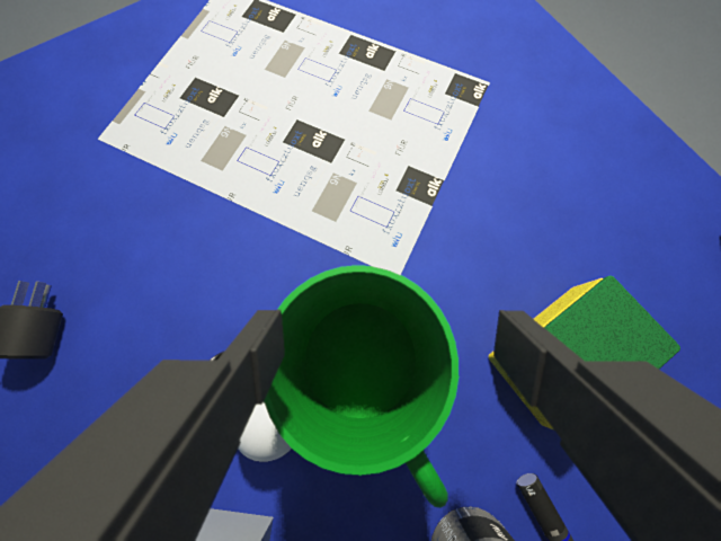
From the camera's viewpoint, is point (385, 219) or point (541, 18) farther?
point (541, 18)

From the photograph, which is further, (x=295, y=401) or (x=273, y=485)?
(x=273, y=485)

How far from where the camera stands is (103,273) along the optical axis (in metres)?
0.251

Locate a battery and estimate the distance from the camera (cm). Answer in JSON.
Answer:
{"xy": [543, 508], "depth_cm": 19.5}

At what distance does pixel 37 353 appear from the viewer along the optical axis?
0.216 meters

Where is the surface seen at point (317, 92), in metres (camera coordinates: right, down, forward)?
(-0.041, -0.167, 0.294)

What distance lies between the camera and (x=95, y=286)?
0.248 metres

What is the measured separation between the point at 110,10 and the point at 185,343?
202.0cm

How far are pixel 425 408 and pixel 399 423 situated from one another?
0.082 ft

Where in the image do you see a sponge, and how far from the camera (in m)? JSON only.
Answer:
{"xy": [602, 329], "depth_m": 0.197}

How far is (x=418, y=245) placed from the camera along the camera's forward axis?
255 mm

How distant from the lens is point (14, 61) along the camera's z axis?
0.307m

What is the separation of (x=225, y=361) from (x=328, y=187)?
0.213 metres

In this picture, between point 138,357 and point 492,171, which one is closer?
point 138,357

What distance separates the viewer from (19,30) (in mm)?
1419

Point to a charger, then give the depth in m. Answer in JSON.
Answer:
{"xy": [28, 325], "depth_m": 0.213}

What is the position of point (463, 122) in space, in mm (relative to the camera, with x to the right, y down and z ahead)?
(94, -135, 284)

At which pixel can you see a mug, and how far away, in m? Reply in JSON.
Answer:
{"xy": [365, 374], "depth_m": 0.226}

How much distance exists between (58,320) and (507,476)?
339 millimetres

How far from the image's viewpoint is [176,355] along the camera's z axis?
0.768 feet

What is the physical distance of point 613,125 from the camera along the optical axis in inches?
11.12
